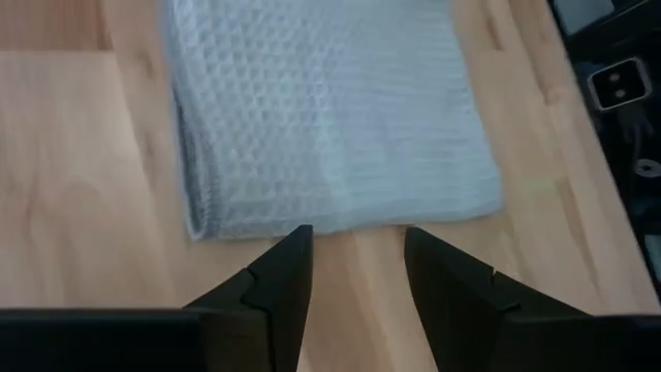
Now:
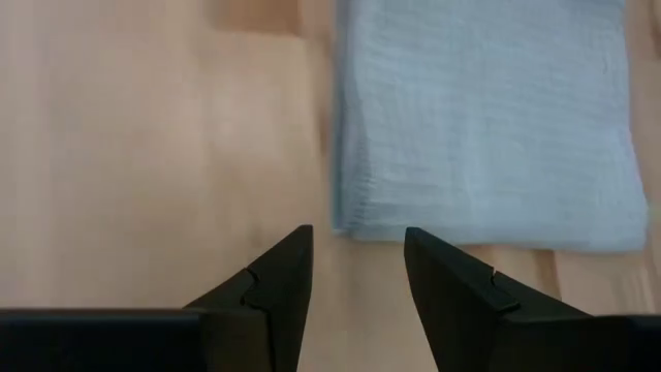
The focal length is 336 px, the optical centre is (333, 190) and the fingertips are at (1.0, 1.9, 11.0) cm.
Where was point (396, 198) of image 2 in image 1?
[255, 197]
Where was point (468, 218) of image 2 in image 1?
[328, 208]
